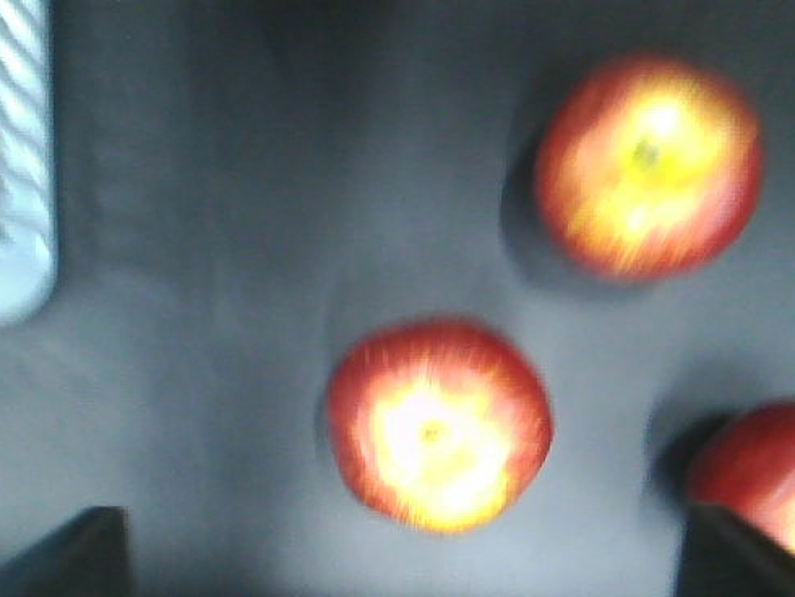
the plain maroon apple at pixel (440,417) real width: 7 centimeters
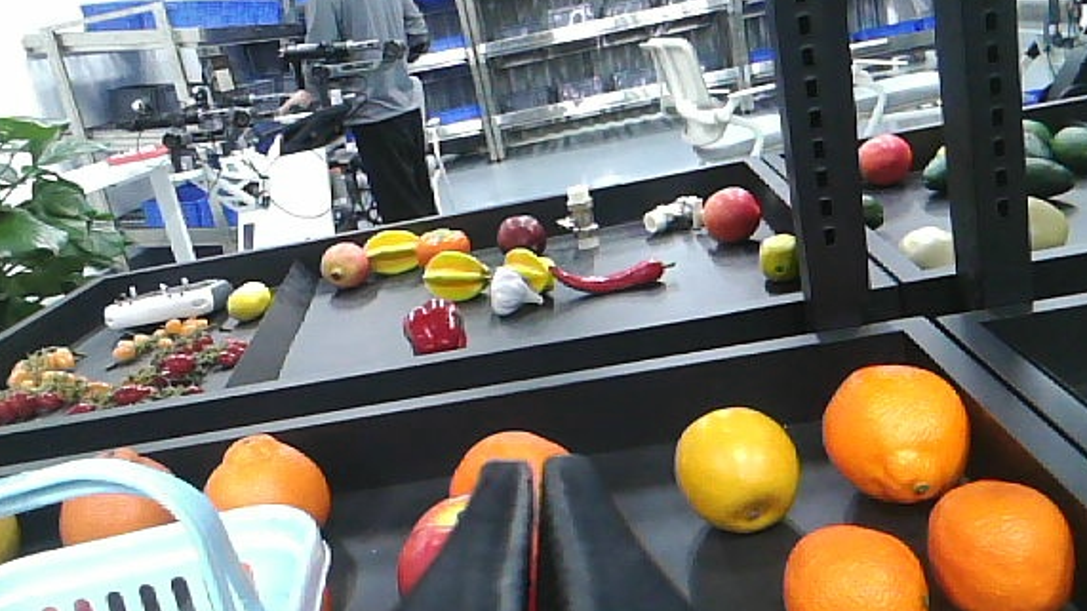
the yellow round fruit at pixel (737,459) real width: 9 centimeters
